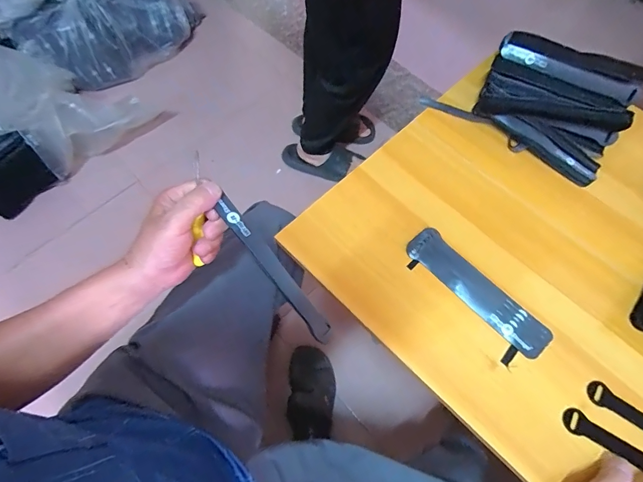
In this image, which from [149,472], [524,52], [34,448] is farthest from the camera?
[524,52]

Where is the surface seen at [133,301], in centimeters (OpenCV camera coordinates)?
(-19.2, 6.2, 38.7)

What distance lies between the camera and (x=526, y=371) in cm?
44.9

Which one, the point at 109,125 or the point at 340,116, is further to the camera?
the point at 109,125

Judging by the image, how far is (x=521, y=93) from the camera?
0.56 metres

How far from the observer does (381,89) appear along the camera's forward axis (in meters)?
1.27

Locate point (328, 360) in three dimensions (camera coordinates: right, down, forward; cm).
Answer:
(1.7, 28.7, 91.3)

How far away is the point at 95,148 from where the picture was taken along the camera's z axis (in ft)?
3.69

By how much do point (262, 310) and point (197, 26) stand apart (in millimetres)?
1270

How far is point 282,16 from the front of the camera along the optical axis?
138.0 cm

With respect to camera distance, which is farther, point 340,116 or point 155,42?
point 155,42

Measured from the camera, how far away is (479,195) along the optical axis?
0.57m

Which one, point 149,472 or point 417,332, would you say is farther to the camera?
point 417,332

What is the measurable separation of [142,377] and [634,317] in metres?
0.63

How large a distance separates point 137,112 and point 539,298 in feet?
3.90

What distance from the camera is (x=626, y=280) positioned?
0.53 m

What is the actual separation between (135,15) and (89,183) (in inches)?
22.94

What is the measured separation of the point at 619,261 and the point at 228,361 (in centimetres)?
57.0

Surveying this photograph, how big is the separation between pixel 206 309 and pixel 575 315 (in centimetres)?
47.9

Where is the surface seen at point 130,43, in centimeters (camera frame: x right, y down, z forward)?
(-60.4, -62.4, 120.0)

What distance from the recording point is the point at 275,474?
0.50 meters

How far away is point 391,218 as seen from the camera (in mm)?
522

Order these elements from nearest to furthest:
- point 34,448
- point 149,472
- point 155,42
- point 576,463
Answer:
point 34,448
point 149,472
point 576,463
point 155,42
